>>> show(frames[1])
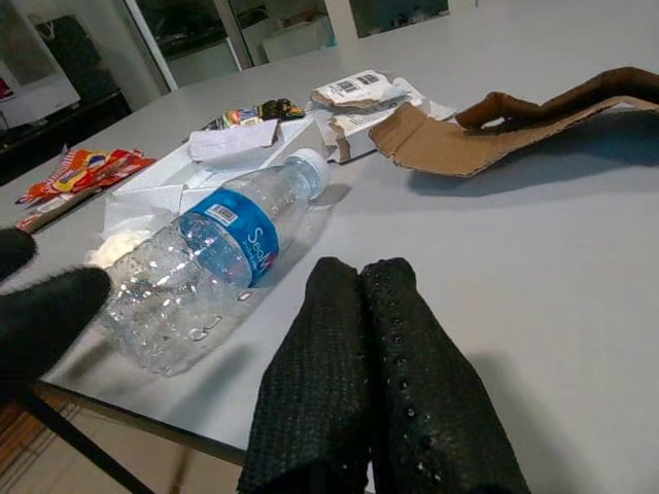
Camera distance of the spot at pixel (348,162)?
320 millimeters.
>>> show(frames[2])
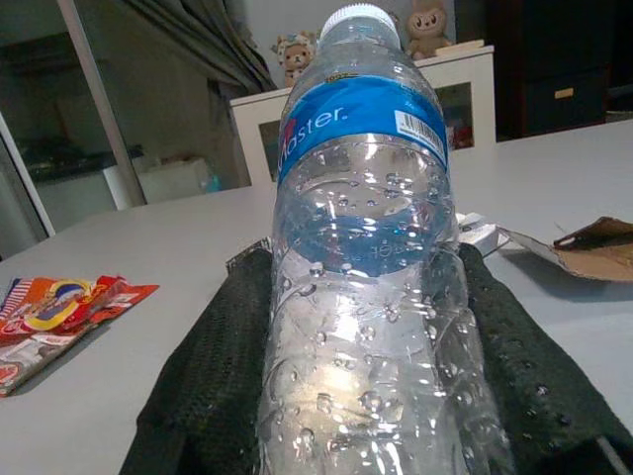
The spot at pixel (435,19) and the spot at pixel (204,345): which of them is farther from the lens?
The spot at pixel (435,19).
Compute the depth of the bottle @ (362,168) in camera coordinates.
81 millimeters.
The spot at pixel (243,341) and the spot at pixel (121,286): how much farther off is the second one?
370 millimeters.
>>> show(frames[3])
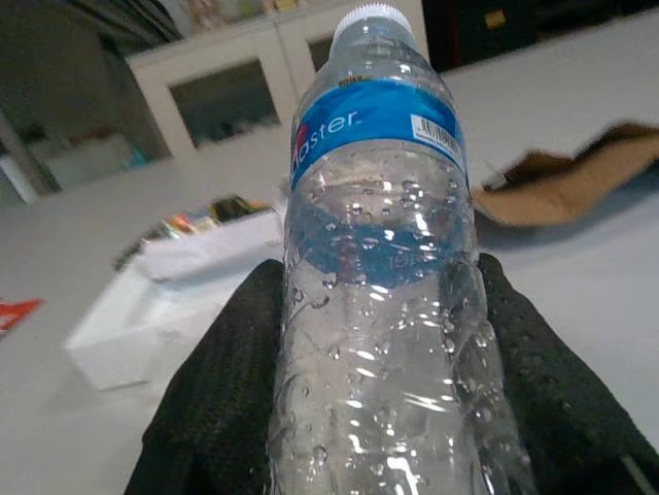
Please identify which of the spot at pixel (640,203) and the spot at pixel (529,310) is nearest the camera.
The spot at pixel (529,310).
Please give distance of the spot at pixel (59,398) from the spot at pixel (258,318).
232 millimeters.
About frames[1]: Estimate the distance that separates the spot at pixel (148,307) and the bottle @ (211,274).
31 millimeters.
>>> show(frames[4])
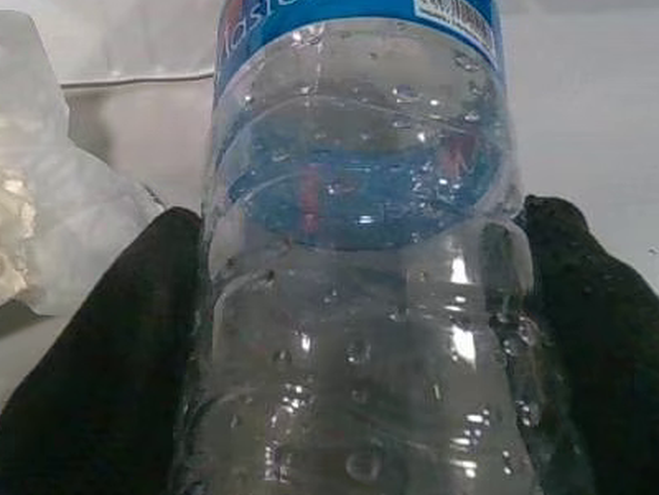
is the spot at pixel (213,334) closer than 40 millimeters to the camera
No.
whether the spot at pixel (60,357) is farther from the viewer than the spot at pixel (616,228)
No.
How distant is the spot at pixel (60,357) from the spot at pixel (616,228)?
105 millimeters.
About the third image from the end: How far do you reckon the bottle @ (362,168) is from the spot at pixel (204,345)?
45 millimeters.
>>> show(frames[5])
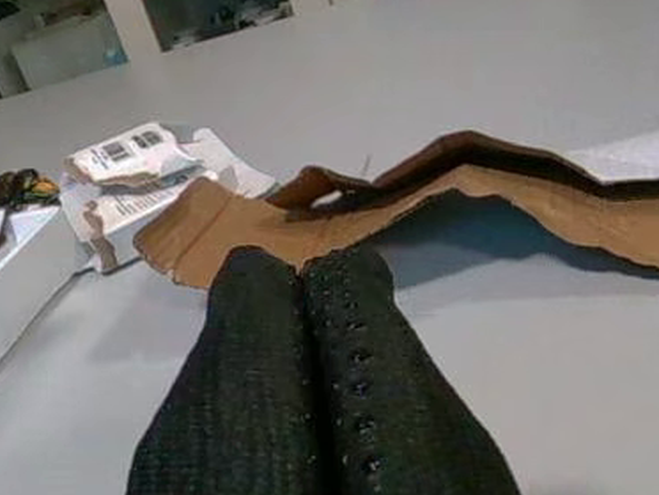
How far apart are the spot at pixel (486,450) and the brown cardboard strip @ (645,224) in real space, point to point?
201 millimeters.
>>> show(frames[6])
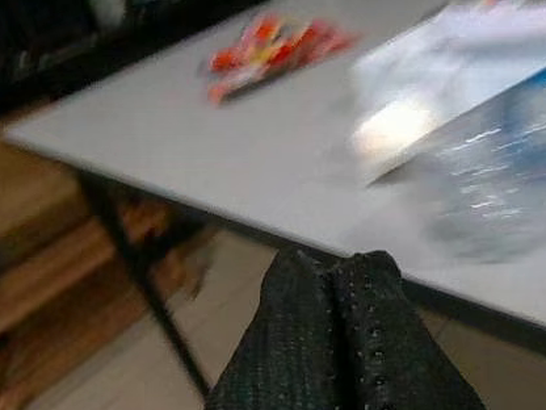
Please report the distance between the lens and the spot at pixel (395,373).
62 millimeters.
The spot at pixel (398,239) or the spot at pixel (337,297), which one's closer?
The spot at pixel (337,297).
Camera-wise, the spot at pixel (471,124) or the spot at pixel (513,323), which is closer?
The spot at pixel (513,323).
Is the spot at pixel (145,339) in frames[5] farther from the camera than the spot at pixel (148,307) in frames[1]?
Yes.
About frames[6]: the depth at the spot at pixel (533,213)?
232 millimeters.
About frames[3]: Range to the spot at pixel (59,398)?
241 millimeters.
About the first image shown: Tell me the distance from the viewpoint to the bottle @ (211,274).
196 millimeters.
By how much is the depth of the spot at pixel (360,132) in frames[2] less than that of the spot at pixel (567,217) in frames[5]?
162 millimeters.
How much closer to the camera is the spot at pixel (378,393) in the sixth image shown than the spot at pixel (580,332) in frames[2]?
179 millimeters.
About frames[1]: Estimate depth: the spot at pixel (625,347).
133 millimeters.
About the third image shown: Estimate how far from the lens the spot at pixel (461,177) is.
92 millimeters.
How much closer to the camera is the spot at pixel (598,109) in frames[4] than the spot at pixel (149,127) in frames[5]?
270 millimeters.
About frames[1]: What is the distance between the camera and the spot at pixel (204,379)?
185 millimeters.
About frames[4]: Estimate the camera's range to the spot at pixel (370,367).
69 millimeters.
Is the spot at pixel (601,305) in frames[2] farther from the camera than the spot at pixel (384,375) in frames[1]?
Yes.
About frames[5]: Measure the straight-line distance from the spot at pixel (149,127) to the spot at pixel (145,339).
176 millimeters.
